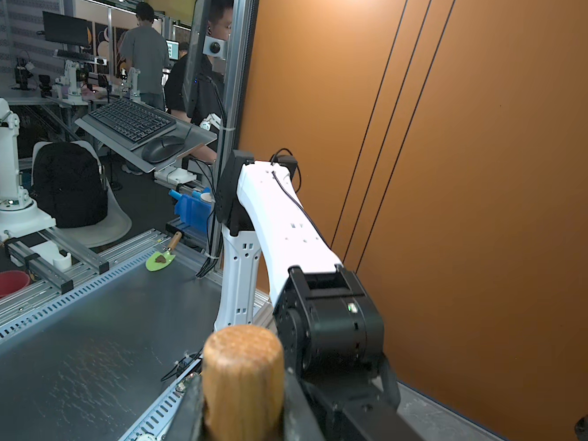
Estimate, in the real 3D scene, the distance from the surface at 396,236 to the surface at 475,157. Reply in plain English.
approx 19.7 cm
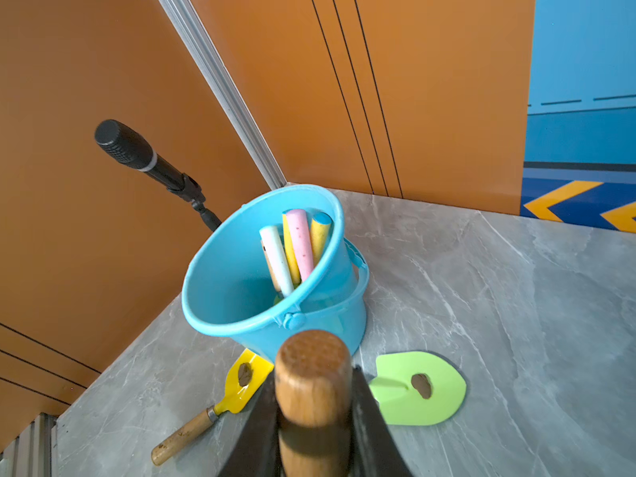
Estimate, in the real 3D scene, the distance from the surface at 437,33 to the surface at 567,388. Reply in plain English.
approx 39.2 cm
